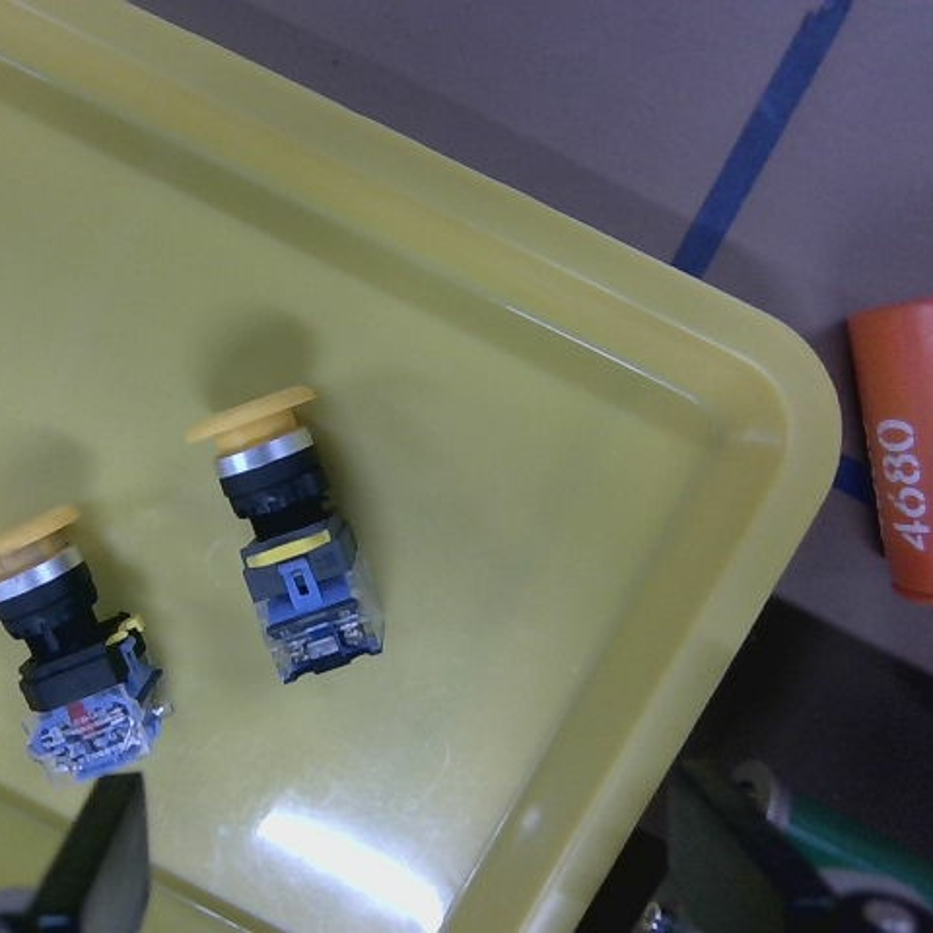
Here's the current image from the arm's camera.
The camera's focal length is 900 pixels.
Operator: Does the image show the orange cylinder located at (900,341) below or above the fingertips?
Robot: In the image, the orange cylinder located at (900,341) is above the fingertips.
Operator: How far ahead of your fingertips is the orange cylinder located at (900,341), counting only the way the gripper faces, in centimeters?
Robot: Roughly 7.9 cm ahead of the tips.
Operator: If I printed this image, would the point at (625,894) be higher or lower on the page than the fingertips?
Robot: In the image, the point at (625,894) appears lower than the fingertips.
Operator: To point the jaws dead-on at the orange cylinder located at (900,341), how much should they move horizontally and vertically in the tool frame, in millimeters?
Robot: It's 131 mm right and 81 mm up.
